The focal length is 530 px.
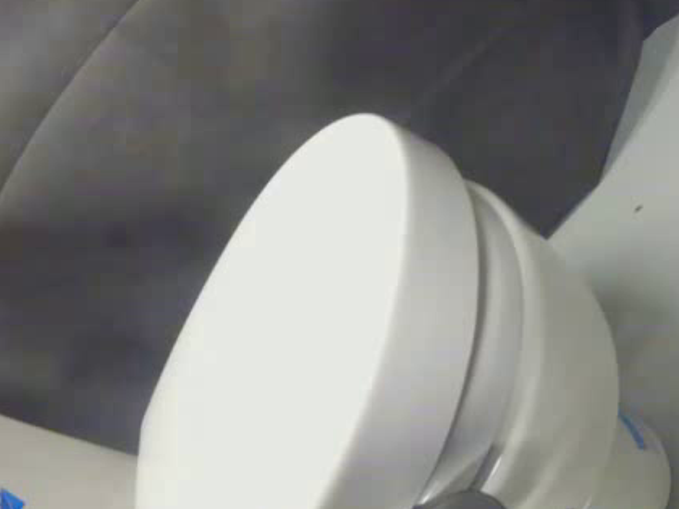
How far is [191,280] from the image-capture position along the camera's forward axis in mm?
719

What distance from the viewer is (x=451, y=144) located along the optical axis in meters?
0.693

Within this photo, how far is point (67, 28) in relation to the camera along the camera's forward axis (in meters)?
0.510

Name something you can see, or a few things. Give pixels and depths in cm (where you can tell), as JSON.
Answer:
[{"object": "white ceramic toilet", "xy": [556, 409]}, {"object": "black cloth booth wall", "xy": [152, 54], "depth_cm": 55.3}]

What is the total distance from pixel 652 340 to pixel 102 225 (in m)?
0.684

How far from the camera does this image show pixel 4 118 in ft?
1.783

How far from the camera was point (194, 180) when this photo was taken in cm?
64.6

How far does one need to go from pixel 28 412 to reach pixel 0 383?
82mm

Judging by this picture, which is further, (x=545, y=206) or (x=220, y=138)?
(x=545, y=206)

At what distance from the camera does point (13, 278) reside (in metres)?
0.650

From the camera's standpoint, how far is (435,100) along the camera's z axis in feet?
2.144

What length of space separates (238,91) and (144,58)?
0.410ft

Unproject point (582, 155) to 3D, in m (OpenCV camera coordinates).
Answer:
(0.363, -0.186, 0.743)

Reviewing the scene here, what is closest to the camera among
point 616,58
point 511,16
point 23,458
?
point 23,458

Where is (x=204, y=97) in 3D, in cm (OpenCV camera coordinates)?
(-16.4, -21.6, 59.4)

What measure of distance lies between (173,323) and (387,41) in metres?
0.525

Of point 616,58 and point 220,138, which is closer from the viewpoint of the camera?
point 220,138

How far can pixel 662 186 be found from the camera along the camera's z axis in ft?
2.012
